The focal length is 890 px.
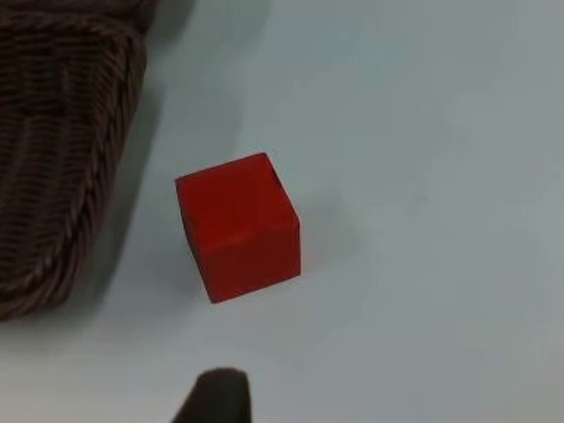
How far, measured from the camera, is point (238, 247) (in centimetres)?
42.8

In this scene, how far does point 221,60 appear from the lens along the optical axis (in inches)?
22.59

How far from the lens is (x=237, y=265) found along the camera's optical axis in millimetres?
438

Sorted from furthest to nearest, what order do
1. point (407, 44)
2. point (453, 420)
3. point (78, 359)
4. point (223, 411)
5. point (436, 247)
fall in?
point (407, 44) → point (436, 247) → point (78, 359) → point (453, 420) → point (223, 411)

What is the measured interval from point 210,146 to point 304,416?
181 millimetres

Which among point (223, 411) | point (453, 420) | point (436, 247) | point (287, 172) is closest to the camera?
point (223, 411)

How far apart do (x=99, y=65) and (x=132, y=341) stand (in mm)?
161

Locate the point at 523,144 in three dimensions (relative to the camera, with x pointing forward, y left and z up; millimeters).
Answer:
(516, -139, 39)

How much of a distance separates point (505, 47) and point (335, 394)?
0.266 metres

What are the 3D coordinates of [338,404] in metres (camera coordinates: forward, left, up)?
(0.421, -0.026, -0.090)

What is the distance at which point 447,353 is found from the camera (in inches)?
17.14

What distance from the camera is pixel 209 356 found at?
0.441 metres

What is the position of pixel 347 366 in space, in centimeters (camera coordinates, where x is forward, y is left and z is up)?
(43.3, -3.1, -7.5)

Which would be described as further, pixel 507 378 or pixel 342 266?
pixel 342 266

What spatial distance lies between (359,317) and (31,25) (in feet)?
0.802

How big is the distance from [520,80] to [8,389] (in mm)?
343

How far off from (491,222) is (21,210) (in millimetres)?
254

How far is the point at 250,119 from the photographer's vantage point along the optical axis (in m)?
0.539

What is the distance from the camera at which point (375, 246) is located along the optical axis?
1.563 feet

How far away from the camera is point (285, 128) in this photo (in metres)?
0.533

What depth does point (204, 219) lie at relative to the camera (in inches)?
17.00

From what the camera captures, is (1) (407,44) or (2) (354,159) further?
(1) (407,44)

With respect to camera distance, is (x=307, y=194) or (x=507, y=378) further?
(x=307, y=194)
